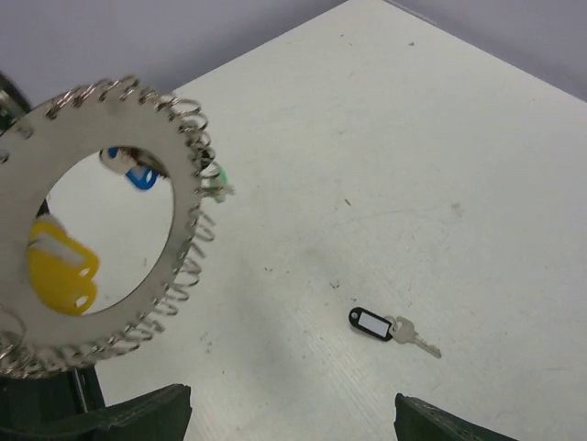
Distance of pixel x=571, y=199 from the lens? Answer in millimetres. about 401 mm
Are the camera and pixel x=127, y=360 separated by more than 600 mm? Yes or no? no
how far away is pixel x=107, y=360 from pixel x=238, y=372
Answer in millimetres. about 148 mm
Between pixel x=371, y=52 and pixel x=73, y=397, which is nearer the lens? pixel x=73, y=397
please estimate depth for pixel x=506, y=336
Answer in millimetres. about 336 mm
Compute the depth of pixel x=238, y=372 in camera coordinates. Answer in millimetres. about 358 mm
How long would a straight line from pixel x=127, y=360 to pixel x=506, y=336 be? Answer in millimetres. about 383 mm
